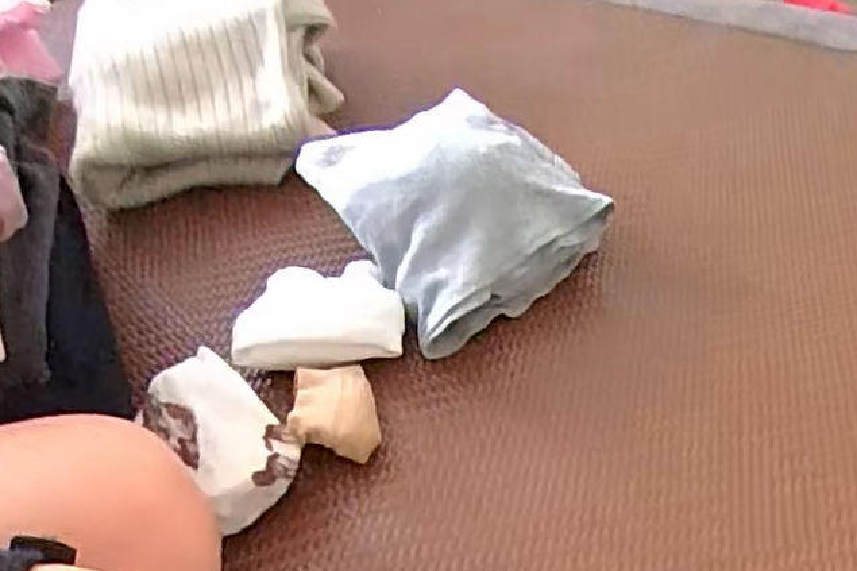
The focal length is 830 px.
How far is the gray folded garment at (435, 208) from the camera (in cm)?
55.1
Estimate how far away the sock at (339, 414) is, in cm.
45.8
